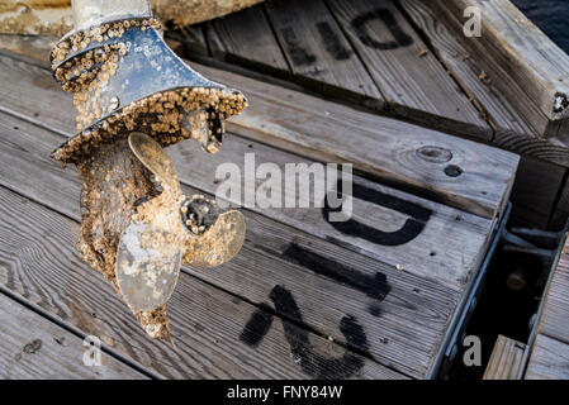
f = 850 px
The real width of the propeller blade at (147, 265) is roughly 7.2 cm.
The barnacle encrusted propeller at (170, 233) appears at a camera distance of 95.7 cm.
